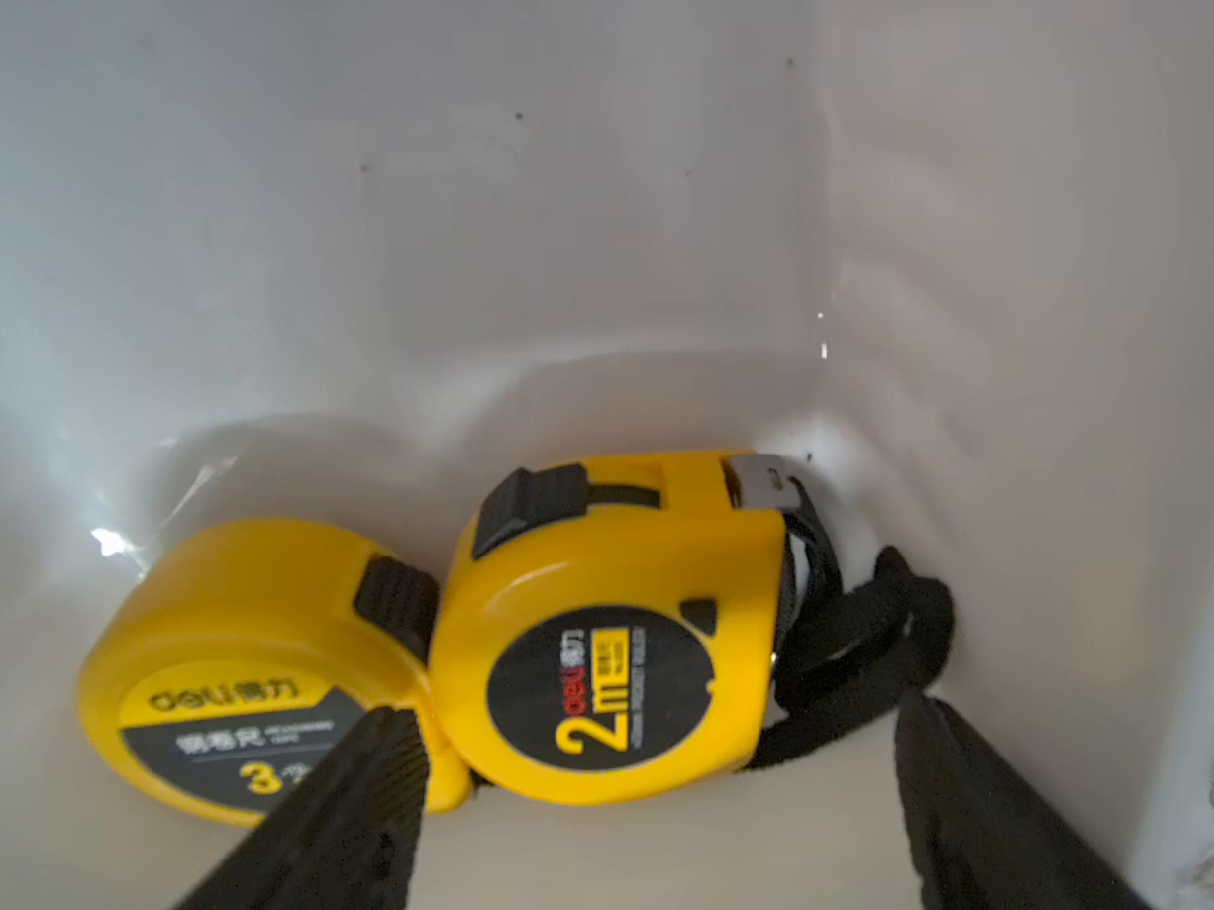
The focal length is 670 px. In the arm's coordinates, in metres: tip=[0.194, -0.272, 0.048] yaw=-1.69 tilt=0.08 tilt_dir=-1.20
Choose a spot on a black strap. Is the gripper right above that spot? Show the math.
Black strap: pixel (866, 650)
Where the gripper would land: (659, 695)
Error right in the picture: about 0.033 m
Error up in the picture: about 0.004 m
Picture right, in the arm's axes = (cos(yaw), sin(yaw)) = (cos(-1.69), sin(-1.69)) = (-0.119, -0.993)
Picture up, in the arm's axes = (-sin(yaw), cos(yaw)) = (0.993, -0.119)
Move = error right * picture right + error up * picture up = 0.033 * (-0.119, -0.993) + 0.004 * (0.993, -0.119) = (0.000, -0.033) m
Target = tip + move = (0.194, -0.272) + (0.000, -0.033) = (0.194, -0.305) m
Distance to move = sqrt(0.000^2 + (-0.033)^2) = 0.033 m
Lined up (within 0.02 m)? 0.033 >= 0.02, so no
